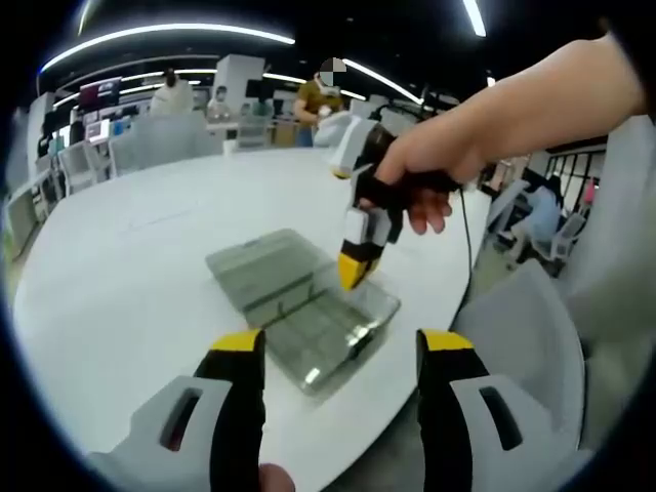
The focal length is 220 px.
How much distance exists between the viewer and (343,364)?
8.62 inches

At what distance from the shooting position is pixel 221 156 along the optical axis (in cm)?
93.4

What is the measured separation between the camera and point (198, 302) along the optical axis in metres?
0.250

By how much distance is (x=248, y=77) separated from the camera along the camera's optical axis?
3.436m

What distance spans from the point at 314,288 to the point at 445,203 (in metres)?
0.206

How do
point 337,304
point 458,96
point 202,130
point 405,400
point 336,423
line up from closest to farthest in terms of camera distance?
point 336,423
point 405,400
point 337,304
point 202,130
point 458,96

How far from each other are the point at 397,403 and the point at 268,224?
1.342ft

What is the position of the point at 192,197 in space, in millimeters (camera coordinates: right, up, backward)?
(-415, 116, -512)

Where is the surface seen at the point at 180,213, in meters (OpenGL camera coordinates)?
(-0.385, 0.060, -0.431)

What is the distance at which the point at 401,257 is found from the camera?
0.443 meters

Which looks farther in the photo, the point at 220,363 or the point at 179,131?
the point at 179,131

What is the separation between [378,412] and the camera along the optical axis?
175 millimetres

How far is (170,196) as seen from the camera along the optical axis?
19.55 inches

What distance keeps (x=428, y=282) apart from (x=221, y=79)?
5130 millimetres

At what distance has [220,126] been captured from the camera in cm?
228.6

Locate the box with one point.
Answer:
(303, 296)

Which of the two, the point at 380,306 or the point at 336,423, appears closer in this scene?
the point at 336,423

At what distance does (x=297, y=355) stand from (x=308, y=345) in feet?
0.061
